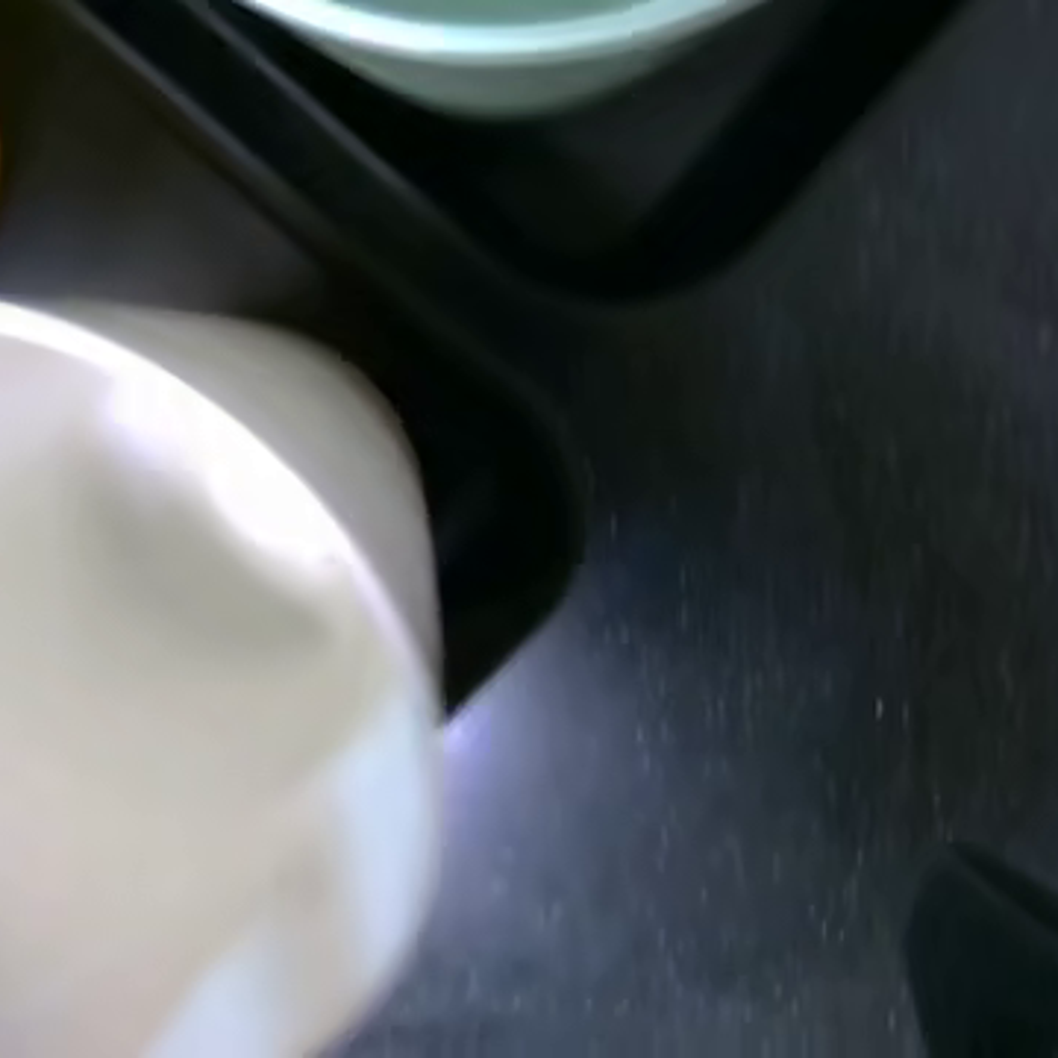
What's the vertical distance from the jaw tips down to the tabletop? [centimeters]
7.1 cm
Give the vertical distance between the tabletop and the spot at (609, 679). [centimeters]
0.0 cm
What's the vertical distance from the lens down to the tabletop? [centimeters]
15.7 cm
